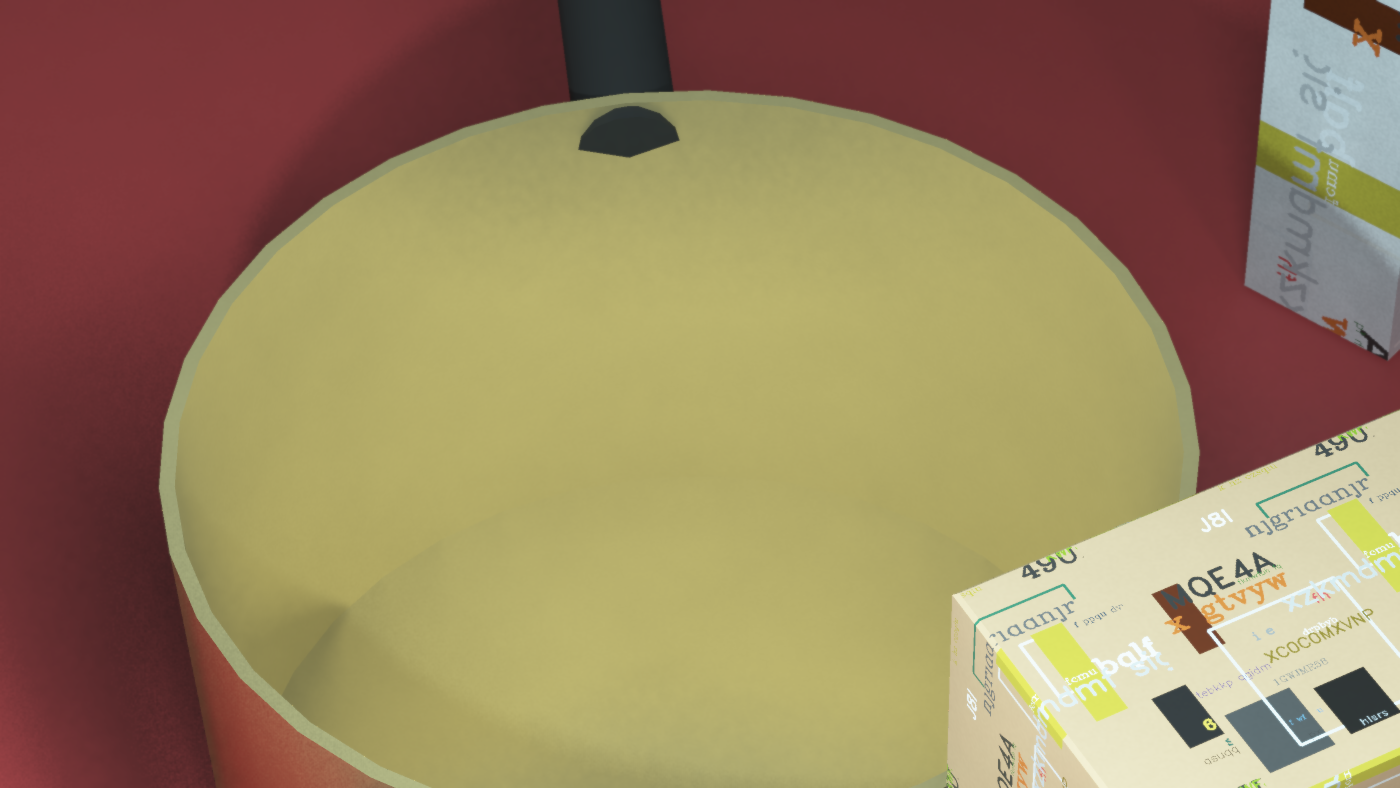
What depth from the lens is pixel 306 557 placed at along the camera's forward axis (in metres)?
0.945

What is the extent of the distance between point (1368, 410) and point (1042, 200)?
0.150 metres

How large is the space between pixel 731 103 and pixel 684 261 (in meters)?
0.046

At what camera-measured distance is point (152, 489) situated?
3.286 feet

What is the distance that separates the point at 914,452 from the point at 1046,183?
12.1cm

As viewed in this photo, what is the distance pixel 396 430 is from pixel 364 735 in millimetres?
66

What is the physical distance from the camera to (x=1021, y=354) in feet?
3.036

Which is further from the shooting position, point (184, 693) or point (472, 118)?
point (472, 118)

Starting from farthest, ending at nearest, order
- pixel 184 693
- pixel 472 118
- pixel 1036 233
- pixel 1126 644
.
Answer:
pixel 472 118
pixel 184 693
pixel 1036 233
pixel 1126 644

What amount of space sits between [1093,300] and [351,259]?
153 millimetres

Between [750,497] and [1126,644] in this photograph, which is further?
[750,497]

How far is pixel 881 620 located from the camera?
0.964m

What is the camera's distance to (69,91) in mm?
1097

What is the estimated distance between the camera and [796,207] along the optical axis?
0.935 m

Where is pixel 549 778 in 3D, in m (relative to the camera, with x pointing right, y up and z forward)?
(-0.032, -0.081, 0.935)

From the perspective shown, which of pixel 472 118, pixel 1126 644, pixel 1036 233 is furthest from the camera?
pixel 472 118

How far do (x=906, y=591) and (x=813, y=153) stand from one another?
0.107m

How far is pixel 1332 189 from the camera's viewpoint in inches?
39.33

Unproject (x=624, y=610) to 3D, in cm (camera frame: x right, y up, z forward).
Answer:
(-1.7, -4.7, 96.8)

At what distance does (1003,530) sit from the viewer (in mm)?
965

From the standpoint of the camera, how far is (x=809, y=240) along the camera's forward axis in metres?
0.940

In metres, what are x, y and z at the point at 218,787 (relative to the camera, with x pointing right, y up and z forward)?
(-0.096, -0.078, 0.878)

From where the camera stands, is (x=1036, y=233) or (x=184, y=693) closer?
(x=1036, y=233)
